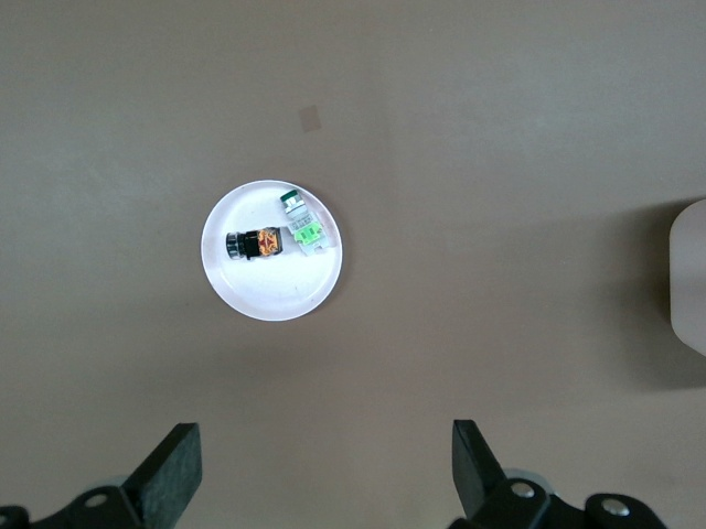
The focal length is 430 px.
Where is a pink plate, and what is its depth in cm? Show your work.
Location: (270, 292)
Endpoints: (201, 250), (342, 250)
Apparent size = 342 - 201 = 141 px
Actual size ≈ 18.7 cm
Distance = focal length × actual size / apparent size = 430 × 18.7 / 141 = 57.0 cm
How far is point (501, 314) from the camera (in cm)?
57.5
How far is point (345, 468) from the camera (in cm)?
62.2
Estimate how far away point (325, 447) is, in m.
0.62
